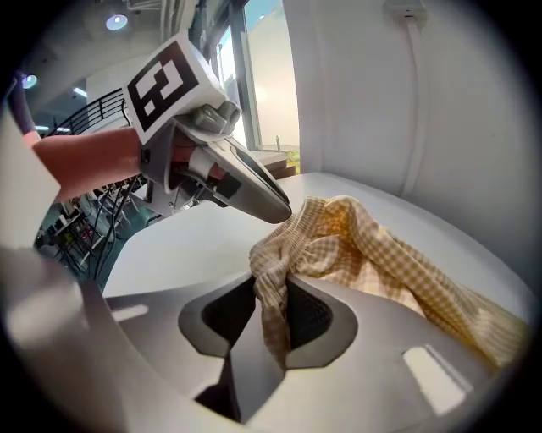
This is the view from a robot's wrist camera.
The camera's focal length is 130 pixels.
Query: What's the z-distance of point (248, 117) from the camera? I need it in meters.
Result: approximately 1.117 meters
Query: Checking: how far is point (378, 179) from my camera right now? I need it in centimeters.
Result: approximately 28.5 centimeters
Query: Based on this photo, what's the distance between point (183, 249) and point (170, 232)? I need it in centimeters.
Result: approximately 7.7 centimeters
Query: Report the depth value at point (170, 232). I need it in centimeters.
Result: approximately 21.7 centimeters
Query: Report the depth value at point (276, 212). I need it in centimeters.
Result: approximately 12.5 centimeters
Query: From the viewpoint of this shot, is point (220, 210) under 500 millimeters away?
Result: yep
